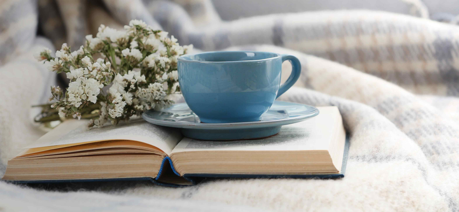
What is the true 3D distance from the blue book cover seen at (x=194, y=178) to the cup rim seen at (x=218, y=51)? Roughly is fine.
Around 13 centimetres.
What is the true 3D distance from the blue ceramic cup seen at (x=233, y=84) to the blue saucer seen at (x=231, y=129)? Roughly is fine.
Around 4 centimetres.
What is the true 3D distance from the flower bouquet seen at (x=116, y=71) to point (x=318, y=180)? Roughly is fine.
Around 23 centimetres.
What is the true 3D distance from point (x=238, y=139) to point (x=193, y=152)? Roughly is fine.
Around 5 centimetres.
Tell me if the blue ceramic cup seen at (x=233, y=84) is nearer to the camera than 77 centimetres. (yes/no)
Yes.
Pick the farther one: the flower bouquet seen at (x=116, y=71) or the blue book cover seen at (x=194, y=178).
The flower bouquet.
